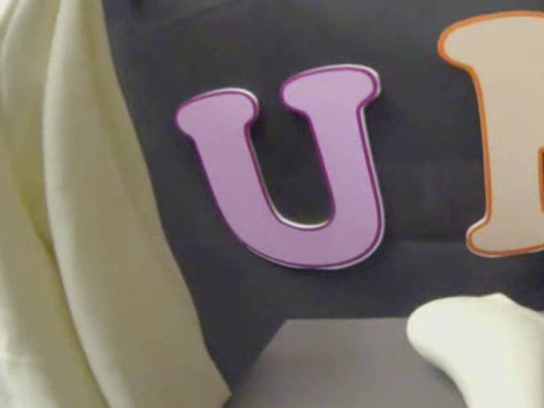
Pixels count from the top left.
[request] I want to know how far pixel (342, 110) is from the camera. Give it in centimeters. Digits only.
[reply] 47.7
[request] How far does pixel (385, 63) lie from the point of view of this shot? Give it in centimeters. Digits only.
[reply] 44.4
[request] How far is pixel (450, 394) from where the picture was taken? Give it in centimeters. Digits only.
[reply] 26.7
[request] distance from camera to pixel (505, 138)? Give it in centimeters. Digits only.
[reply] 40.3
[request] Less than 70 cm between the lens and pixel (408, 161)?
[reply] yep
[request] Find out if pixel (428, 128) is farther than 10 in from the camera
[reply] yep
